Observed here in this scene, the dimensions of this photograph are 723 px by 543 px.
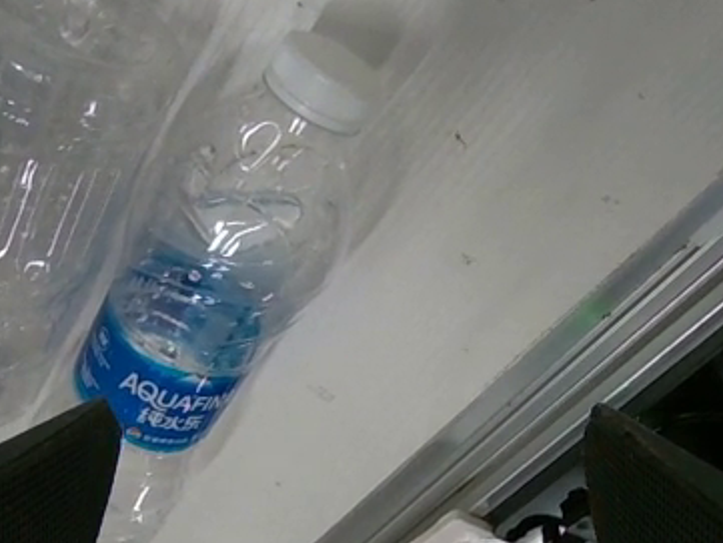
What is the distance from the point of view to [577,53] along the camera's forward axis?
0.252m

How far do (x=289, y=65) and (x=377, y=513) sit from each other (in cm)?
25.9

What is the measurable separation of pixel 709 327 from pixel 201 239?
0.213m

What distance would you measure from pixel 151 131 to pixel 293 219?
2.33 inches

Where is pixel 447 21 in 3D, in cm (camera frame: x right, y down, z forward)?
(2.7, -7.7, 24.7)

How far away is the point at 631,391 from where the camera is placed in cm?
34.5

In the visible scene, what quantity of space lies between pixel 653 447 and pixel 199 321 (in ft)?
0.581

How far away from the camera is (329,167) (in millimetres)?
277

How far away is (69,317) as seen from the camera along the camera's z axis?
0.270m

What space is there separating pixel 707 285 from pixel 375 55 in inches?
6.85

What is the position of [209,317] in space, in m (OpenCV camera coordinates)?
(-0.051, 0.016, 0.264)

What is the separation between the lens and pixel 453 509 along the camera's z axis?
1.303ft

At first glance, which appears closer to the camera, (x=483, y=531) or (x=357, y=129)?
(x=357, y=129)

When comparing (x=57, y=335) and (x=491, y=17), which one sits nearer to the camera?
(x=491, y=17)

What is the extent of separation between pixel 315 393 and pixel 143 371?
103 millimetres

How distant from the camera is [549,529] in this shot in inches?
15.64

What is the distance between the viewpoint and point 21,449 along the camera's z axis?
0.115 meters

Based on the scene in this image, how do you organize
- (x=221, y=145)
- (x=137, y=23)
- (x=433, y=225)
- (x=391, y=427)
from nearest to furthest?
1. (x=137, y=23)
2. (x=221, y=145)
3. (x=433, y=225)
4. (x=391, y=427)

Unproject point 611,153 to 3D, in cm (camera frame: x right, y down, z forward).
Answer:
(8.7, -4.1, 27.2)

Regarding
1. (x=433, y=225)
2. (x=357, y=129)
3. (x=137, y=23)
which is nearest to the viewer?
(x=357, y=129)

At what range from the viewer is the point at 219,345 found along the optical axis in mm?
262

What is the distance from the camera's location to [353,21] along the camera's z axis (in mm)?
247
